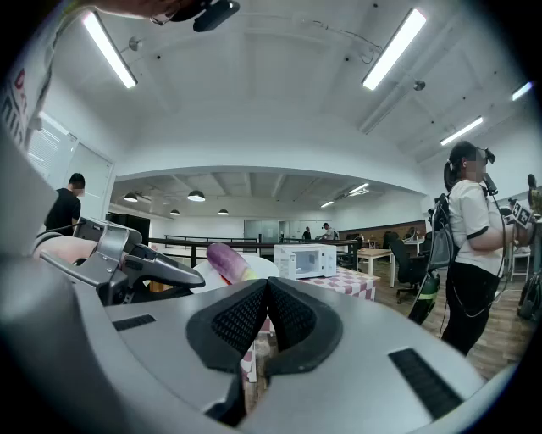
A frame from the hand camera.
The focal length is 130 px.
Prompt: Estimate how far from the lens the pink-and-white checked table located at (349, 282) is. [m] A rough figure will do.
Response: About 0.8 m

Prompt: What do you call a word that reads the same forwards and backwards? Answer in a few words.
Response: A palindrome

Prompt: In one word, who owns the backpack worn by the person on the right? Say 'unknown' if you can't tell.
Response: Unknown

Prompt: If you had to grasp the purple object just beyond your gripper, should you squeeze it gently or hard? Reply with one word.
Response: Gently

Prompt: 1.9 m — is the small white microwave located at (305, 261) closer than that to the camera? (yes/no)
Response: Yes

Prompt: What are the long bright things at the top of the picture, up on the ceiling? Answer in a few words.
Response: Tube-shaped ceiling lights

